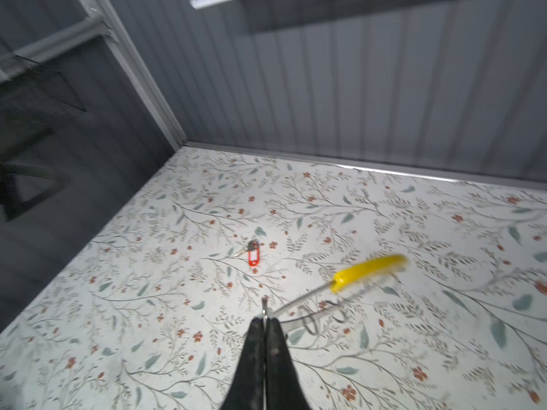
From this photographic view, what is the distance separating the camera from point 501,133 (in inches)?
15.95

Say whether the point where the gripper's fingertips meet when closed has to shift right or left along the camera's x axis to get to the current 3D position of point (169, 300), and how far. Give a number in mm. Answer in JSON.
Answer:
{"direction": "left", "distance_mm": 201}

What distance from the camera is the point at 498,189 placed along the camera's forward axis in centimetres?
42.3

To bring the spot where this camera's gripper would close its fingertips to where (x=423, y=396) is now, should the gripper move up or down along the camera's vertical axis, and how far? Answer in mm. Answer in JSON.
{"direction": "down", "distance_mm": 167}

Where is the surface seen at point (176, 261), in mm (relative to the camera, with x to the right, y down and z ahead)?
(-216, 117, 505)

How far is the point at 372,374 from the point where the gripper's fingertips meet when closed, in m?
0.30

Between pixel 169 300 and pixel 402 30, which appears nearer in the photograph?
pixel 402 30

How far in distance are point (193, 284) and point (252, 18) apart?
51.2cm

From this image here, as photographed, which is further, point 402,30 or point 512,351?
point 402,30

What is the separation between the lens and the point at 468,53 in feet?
1.15

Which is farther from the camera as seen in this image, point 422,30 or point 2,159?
point 2,159

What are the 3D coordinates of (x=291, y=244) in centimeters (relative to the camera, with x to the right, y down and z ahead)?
(3.5, 7.4, 46.0)

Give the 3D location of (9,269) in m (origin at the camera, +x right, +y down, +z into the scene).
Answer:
(-0.648, 0.149, 0.546)

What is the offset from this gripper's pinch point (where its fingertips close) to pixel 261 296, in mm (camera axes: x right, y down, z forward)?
(-19, 103, 314)

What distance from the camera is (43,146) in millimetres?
556

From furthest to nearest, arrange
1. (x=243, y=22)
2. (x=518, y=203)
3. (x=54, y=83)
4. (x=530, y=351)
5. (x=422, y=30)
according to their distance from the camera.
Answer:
(x=54, y=83), (x=243, y=22), (x=518, y=203), (x=422, y=30), (x=530, y=351)

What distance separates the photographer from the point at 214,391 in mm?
339

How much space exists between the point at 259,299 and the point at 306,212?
194 mm

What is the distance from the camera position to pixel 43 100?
0.52m

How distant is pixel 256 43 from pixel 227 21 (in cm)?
7.5

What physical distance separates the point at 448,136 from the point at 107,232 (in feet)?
2.75

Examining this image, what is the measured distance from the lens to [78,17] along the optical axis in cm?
56.2

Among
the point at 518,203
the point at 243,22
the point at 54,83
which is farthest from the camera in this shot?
the point at 54,83

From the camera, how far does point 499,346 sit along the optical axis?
297 millimetres

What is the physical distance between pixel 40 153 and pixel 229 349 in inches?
25.14

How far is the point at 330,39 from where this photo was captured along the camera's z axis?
416 millimetres

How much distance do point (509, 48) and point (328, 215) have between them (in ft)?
1.14
